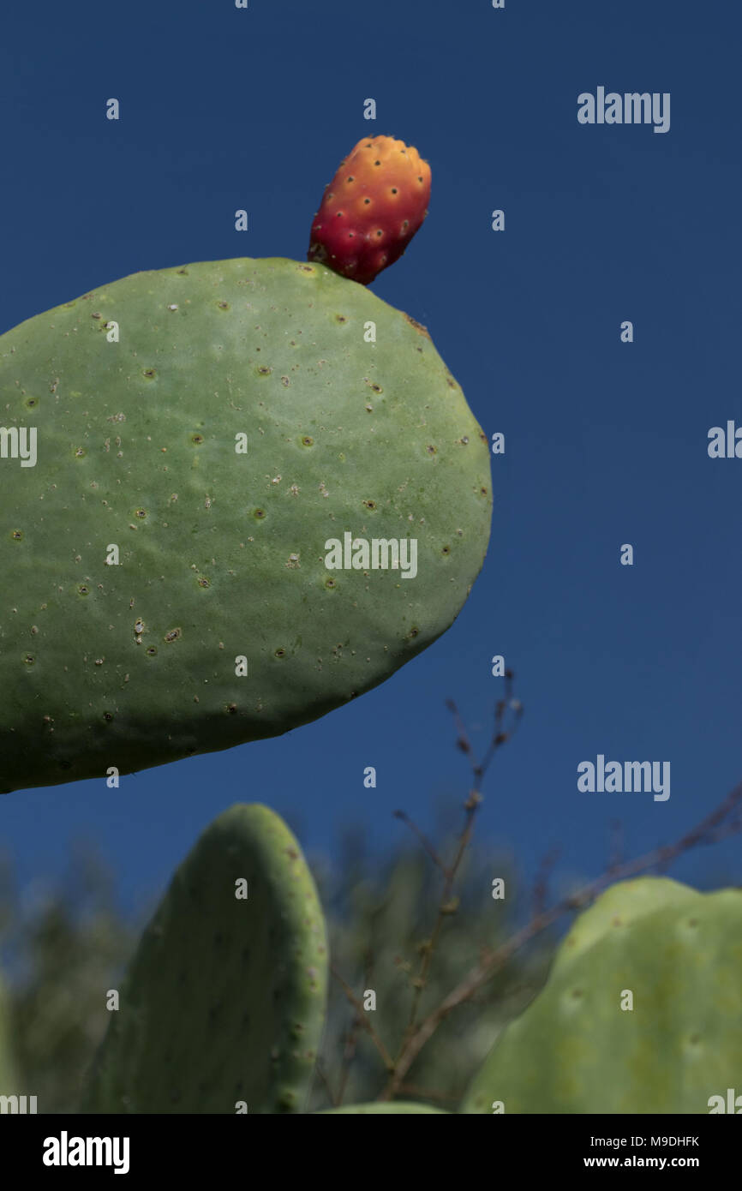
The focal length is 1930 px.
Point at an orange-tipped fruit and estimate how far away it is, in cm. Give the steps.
Position in the image: (371, 208)
Opposite edges: (336, 272), (405, 144)
Size in pixels = √((405 - 336)² + (272 - 144)²) = 145 px
Actual size ≈ 7.3 cm
Distance from the camera = focal length · actual size / size in pixels = 1930 · 7.3 / 145 = 97.2 cm
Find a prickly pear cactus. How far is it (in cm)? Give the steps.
Position in the image: (223, 982)
Opposite edges: (170, 1112), (280, 820)
Size in pixels = √((280 - 170)² + (1112 - 820)²) = 312 px
Actual size ≈ 17.0 cm
Distance from the camera = focal length · actual size / size in pixels = 1930 · 17.0 / 312 = 105.2 cm
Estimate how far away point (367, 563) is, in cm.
89.3
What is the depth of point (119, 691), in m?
0.88
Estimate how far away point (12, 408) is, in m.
0.92
